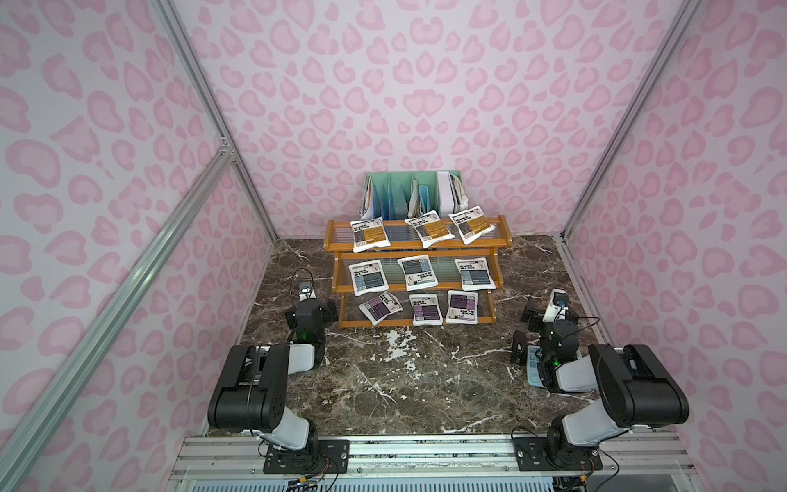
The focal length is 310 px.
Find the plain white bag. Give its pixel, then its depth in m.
(377, 309), 0.984 m
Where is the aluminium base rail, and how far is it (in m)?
(226, 457), 0.764 m
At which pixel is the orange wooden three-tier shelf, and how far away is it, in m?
(426, 271), 0.913 m
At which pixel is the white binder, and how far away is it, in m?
(446, 201), 0.964 m
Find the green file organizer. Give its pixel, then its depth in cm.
(392, 195), 112.4 cm
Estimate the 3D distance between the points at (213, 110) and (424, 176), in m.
0.65
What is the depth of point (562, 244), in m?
1.23
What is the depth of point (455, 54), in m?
0.81
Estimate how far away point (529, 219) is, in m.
1.23
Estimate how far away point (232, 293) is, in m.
1.00
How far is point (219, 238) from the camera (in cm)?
94.6
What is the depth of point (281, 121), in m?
0.93
